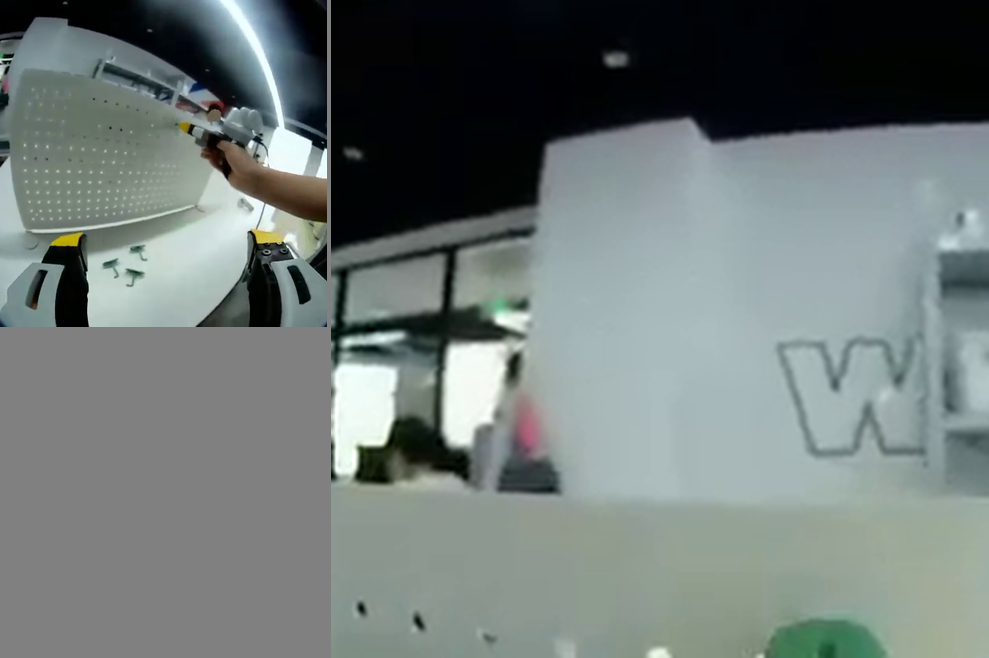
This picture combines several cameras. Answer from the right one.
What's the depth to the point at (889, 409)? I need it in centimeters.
249.5

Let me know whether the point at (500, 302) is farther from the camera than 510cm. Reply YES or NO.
NO

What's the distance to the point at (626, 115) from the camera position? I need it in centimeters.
297.1

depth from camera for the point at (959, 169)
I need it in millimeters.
2556

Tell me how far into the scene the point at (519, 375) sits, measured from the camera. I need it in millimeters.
2741

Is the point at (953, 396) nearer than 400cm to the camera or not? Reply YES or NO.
YES

